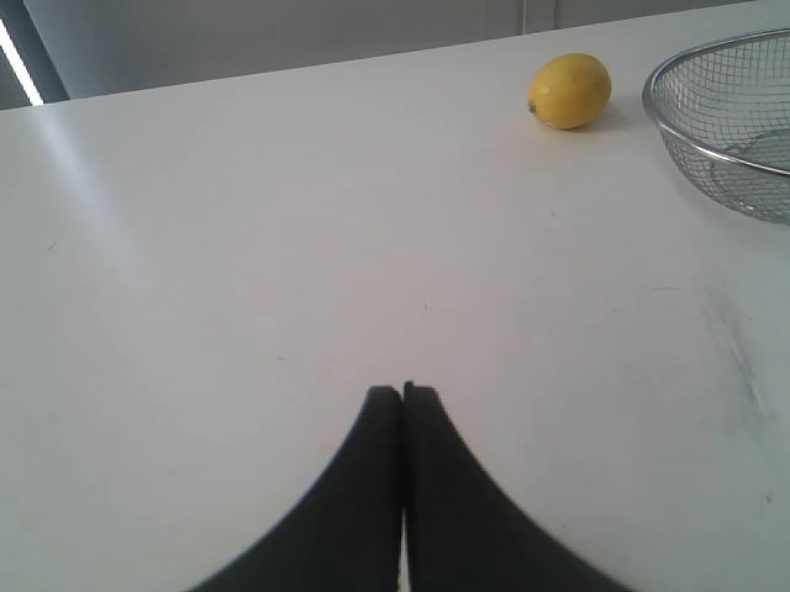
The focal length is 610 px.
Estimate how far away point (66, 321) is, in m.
0.385
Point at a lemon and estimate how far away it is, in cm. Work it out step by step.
Pixel: (569, 95)
Edges: (528, 91), (610, 91)
Size in the image = 610 - 528 = 82 px
True size ≈ 6.1 cm
Depth = focal length * true size / size in the image = 610 * 6.1 / 82 = 45.4 cm
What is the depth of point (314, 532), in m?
0.070
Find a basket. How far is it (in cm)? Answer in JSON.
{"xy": [717, 99], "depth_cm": 43.7}
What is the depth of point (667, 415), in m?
0.282
